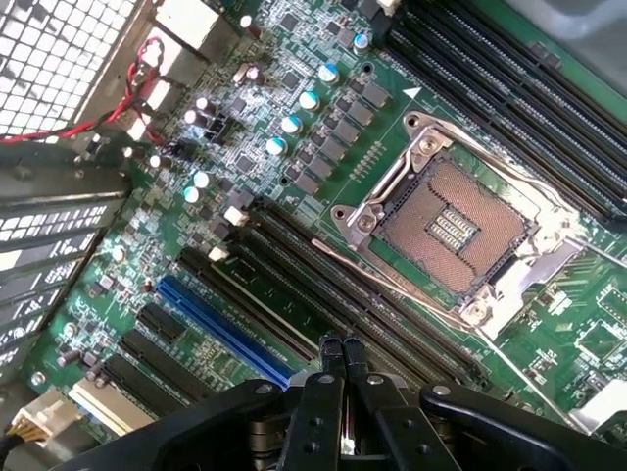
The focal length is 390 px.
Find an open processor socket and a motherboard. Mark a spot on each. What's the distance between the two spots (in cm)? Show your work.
Open processor socket: pixel (453, 228), depth ≈ 18.7 cm
Motherboard: pixel (293, 186), depth ≈ 19.5 cm
Offset across the image ≈ 8.1 cm
Depth offset = 19.5 - 18.7 = 0.8 cm
Straight-line distance = √(offset across the image² + depth offset²) = √(8.1² + 0.8²) = 8.1 cm
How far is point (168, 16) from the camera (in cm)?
16.0
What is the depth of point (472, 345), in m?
0.20
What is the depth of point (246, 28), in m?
0.17
